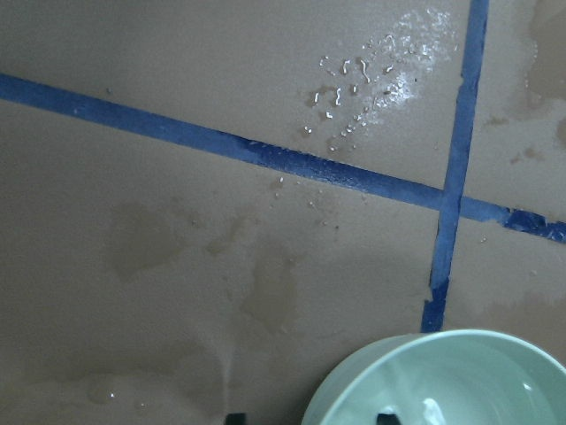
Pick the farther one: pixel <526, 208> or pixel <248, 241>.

pixel <526, 208>

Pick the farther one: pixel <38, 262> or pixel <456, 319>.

pixel <456, 319>

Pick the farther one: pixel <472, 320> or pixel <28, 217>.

pixel <472, 320>

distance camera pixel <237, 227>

roughly 16.9 cm

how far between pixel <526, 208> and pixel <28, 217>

roughly 21.6 cm

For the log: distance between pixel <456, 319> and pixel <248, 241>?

roughly 10.0 cm

